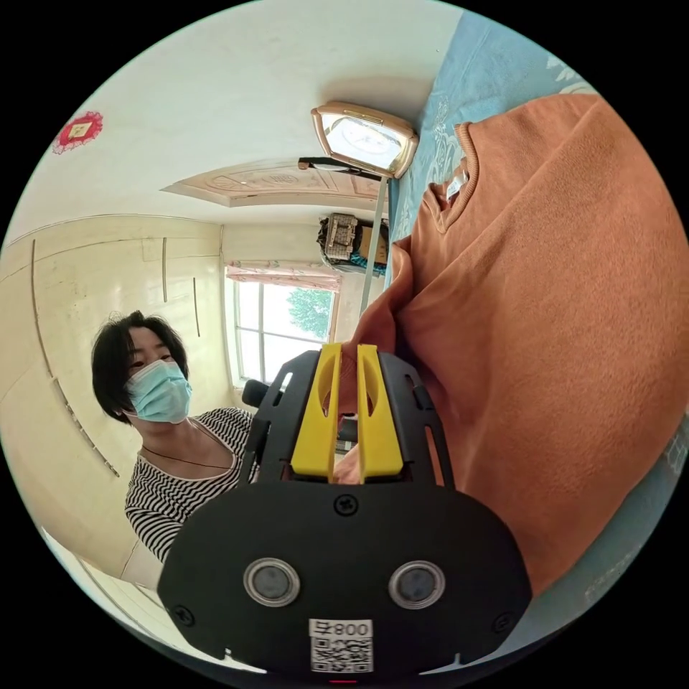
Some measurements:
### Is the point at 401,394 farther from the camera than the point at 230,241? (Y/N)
N

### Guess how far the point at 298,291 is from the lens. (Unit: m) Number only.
3.28

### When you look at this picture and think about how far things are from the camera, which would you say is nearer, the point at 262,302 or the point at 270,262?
point at 270,262

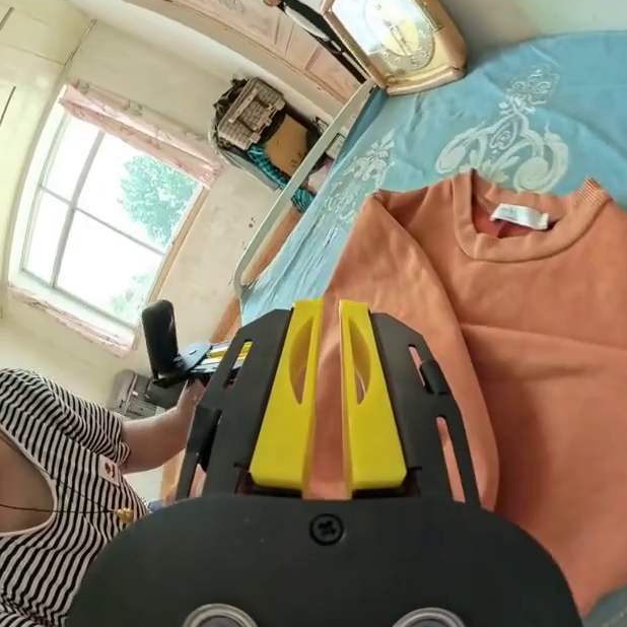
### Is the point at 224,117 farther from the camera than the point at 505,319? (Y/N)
Y

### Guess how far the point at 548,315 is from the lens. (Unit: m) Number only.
0.21

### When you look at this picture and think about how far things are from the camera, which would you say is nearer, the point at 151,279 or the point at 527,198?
point at 527,198

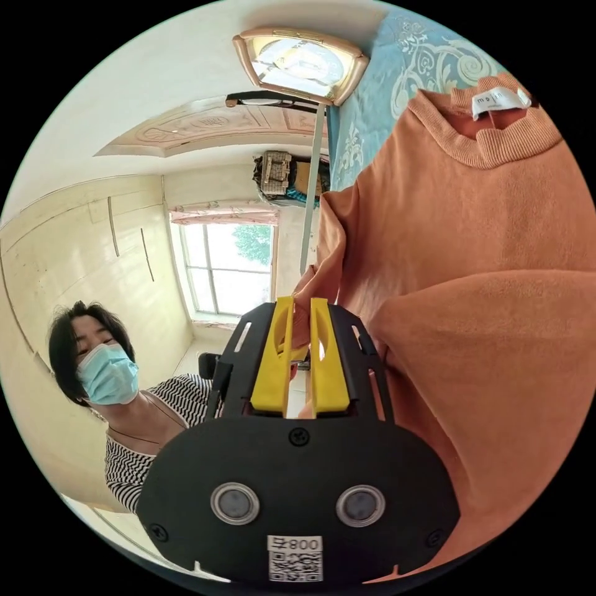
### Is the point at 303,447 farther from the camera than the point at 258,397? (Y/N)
N

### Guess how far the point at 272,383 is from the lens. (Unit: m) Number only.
0.07

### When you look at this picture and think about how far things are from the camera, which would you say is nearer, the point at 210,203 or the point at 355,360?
point at 355,360

